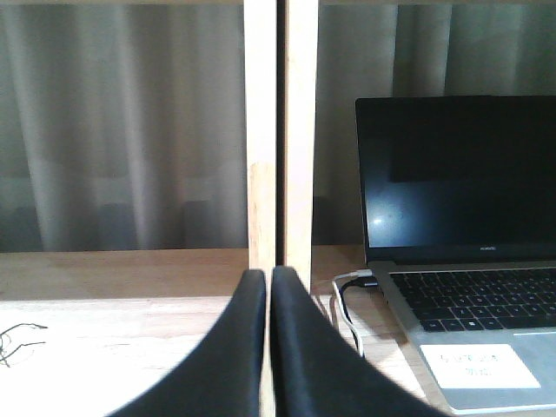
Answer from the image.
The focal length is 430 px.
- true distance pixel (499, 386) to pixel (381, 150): 29 cm.
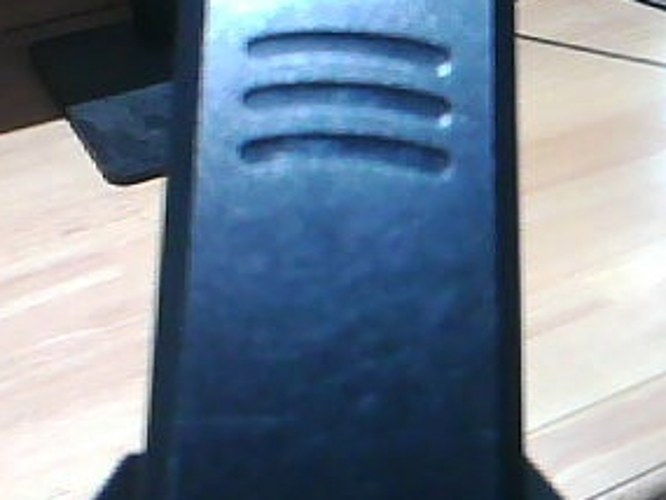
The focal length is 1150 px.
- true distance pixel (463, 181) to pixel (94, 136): 59 cm.
